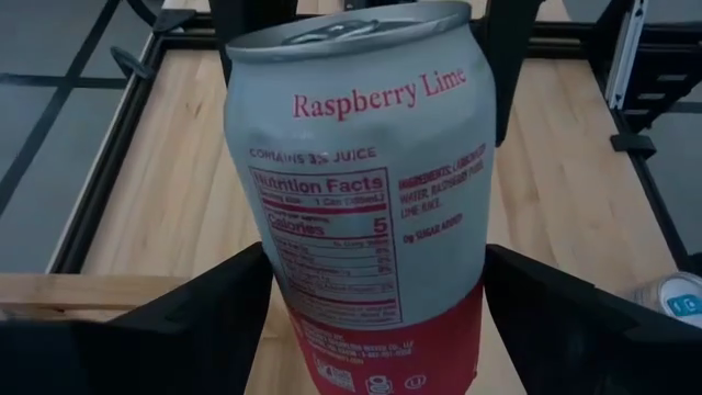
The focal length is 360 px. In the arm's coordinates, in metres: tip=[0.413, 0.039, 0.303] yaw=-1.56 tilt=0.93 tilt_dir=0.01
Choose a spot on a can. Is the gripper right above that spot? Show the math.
Can: at (359, 119)
Going straight down, the gripper lands at: (386, 262)
Offset right in the image ≈ -0.008 m
Offset up in the image ≈ -0.001 m
Image right, in the arm's axes = (cos(yaw), sin(yaw)) = (cos(-1.56), sin(-1.56)) = (0.011, -1.000)
Image up, in the arm's axes = (-sin(yaw), cos(yaw)) = (1.000, 0.011)
Move = offset right · image right + offset up · image up = -0.008 · (0.011, -1.000) + (-0.001) · (1.000, 0.011) = (-0.001, 0.008) m
New position = tip + move = (0.413, 0.039) + (-0.001, 0.008) = (0.412, 0.047) m
Length of the move = √((-0.001)² + 0.008²) = 0.008 m
Lined up (within 0.02 m)? 0.008 < 0.02, so yes
